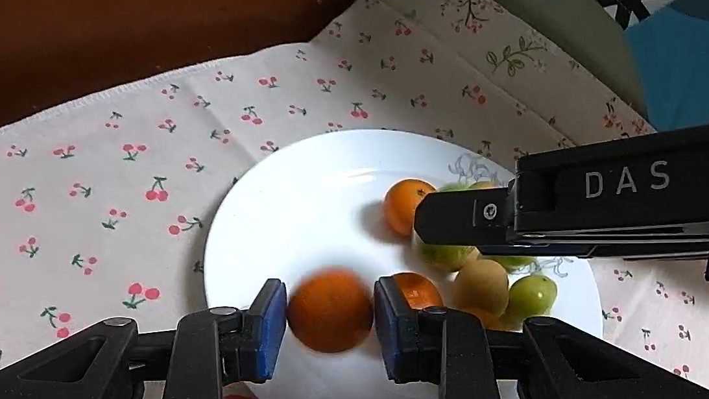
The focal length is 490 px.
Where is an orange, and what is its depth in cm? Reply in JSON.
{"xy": [395, 215], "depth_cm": 24.7}
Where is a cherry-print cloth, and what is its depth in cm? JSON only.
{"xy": [74, 215], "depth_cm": 23.1}
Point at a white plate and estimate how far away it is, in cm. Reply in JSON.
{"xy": [305, 212], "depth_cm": 25.4}
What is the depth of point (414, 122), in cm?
34.2
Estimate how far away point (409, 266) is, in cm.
24.1
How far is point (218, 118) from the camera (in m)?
0.306
